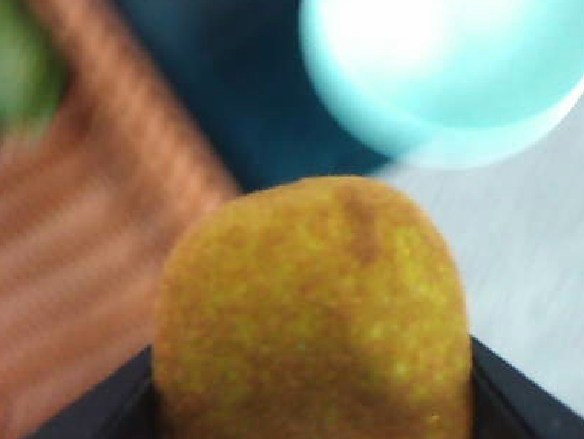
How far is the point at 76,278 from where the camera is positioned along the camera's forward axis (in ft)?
1.066

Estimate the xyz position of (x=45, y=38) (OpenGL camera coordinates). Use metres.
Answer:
(-0.103, 0.076, -0.277)

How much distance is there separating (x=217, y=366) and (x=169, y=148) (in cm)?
18.0

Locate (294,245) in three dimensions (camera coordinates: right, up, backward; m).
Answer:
(0.000, -0.004, -0.094)

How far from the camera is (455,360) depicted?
0.316ft

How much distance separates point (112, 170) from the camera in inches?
12.53

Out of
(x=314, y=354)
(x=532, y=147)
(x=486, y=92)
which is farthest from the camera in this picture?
(x=532, y=147)

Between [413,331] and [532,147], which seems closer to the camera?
[413,331]

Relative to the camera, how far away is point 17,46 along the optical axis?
26.8cm

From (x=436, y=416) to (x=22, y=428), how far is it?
0.295m

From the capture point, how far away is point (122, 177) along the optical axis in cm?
31.8

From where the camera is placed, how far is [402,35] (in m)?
0.297

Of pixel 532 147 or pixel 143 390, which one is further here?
pixel 532 147

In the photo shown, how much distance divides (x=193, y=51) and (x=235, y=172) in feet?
0.204

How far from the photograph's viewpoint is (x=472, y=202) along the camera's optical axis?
0.324 m

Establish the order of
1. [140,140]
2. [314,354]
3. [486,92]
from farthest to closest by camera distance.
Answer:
[486,92], [140,140], [314,354]

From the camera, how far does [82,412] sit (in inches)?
3.78

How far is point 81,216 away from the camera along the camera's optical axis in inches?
12.67

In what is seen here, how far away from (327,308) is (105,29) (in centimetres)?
21.4

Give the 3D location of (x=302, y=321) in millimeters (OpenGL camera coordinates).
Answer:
(1, -14, -90)

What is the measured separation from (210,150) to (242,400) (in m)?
0.239

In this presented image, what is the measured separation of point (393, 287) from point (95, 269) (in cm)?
25.8

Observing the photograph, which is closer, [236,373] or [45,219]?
[236,373]
